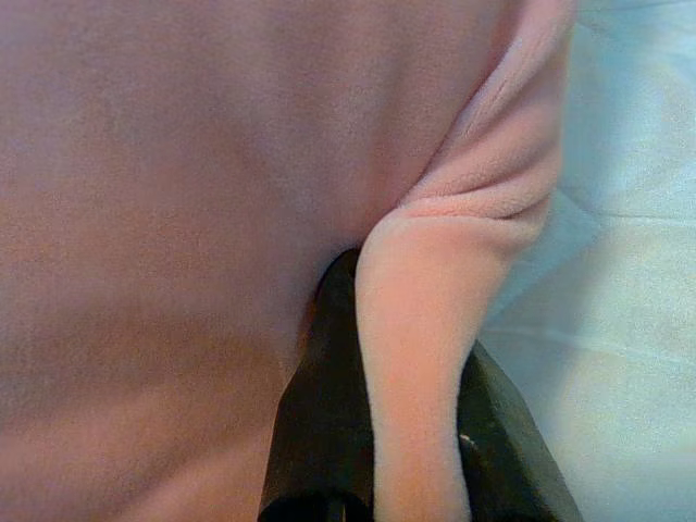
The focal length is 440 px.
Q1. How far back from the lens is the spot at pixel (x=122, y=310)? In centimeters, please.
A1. Approximately 6.8 centimeters.

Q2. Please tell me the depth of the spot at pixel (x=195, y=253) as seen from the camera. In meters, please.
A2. Close to 0.070 meters.

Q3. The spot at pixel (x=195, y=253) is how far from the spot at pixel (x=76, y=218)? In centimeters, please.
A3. Around 1.7 centimeters.

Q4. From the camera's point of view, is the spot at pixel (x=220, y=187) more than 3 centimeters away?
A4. Yes.

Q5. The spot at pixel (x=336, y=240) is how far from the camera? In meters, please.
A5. Around 0.087 meters.

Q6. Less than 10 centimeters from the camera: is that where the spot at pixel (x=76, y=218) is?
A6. Yes.

